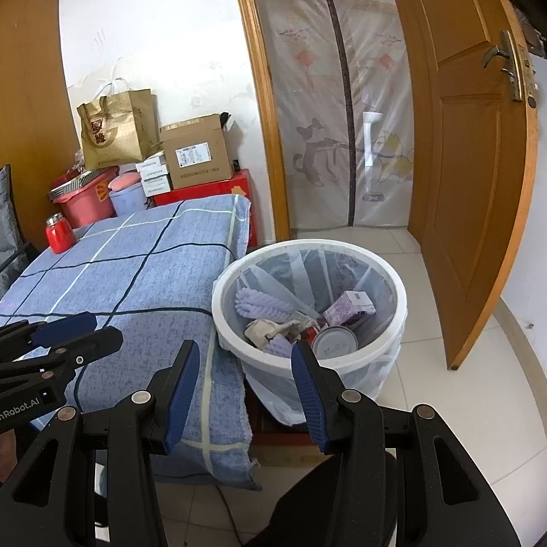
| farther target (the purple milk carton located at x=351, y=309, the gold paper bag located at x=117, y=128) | gold paper bag |
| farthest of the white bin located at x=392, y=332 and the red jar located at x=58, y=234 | red jar |
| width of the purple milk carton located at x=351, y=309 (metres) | 0.035 |
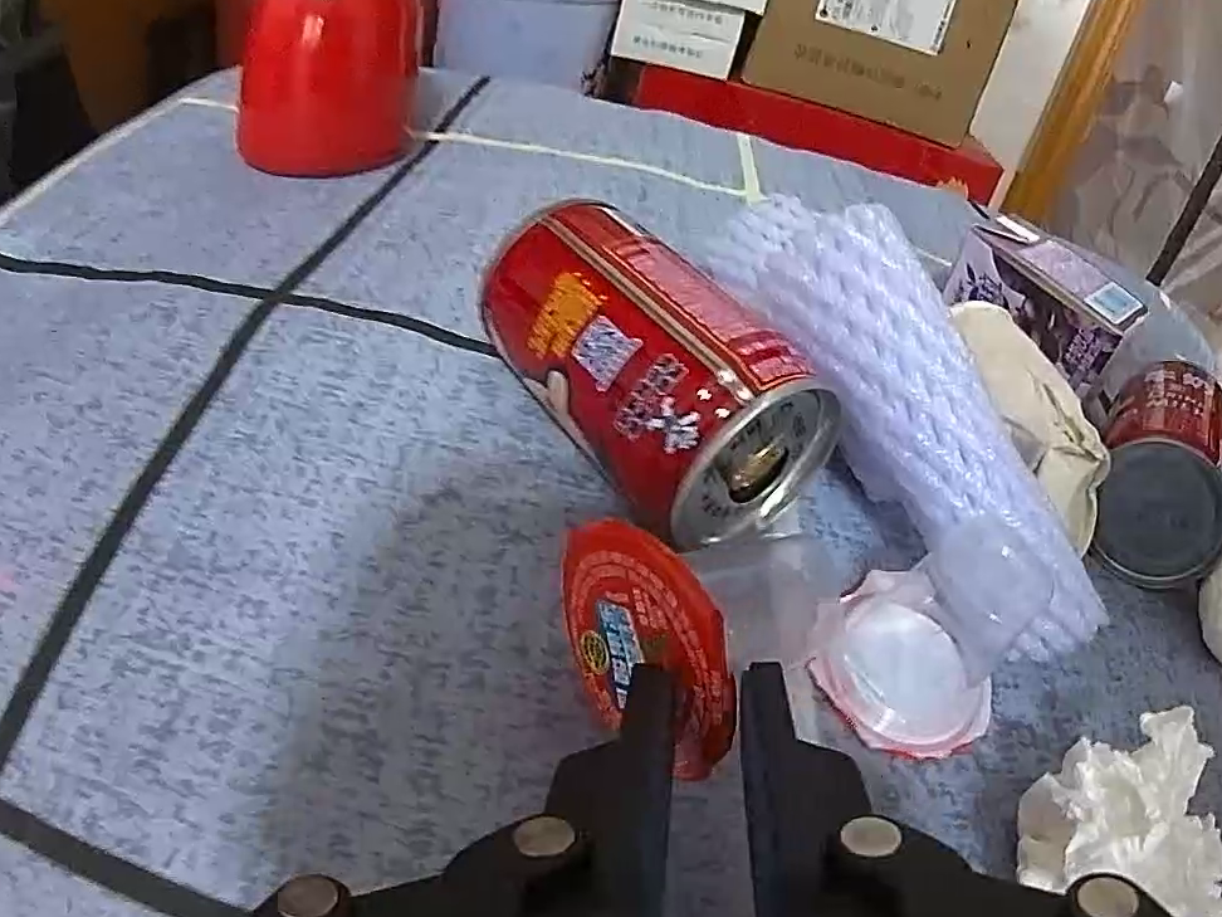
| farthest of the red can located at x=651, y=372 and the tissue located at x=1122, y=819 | red can |
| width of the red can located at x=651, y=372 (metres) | 0.048 |
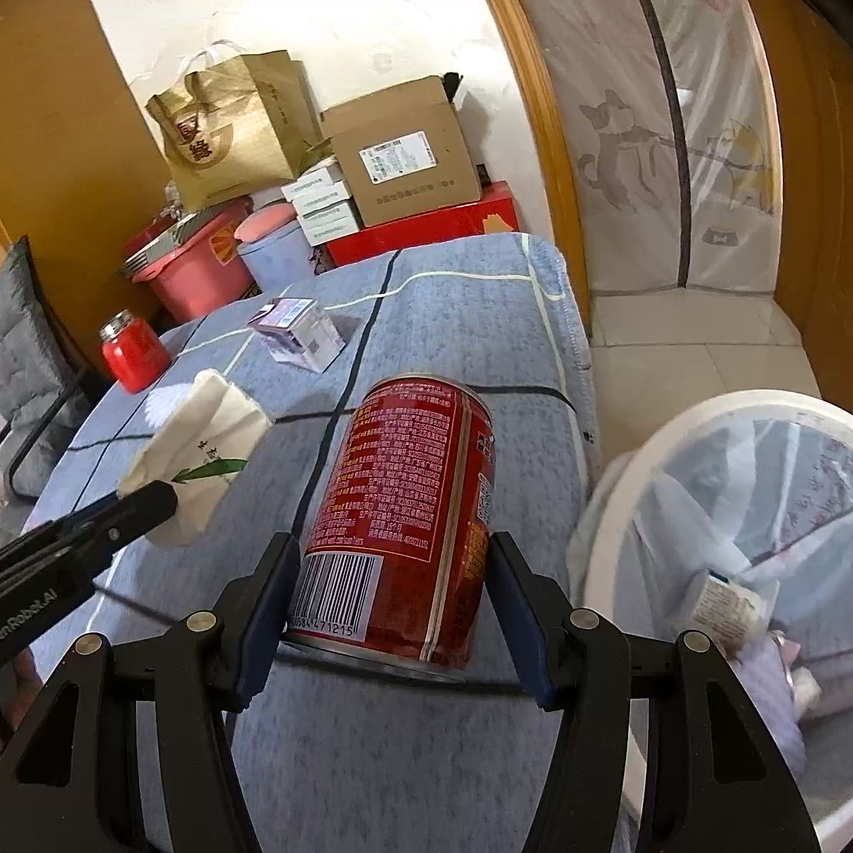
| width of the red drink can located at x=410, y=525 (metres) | 0.048 |
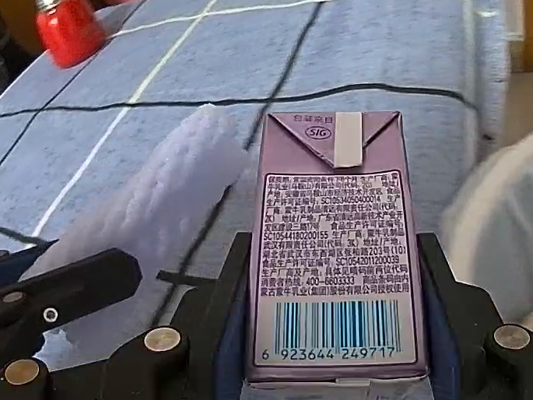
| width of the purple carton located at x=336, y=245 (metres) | 0.035 |
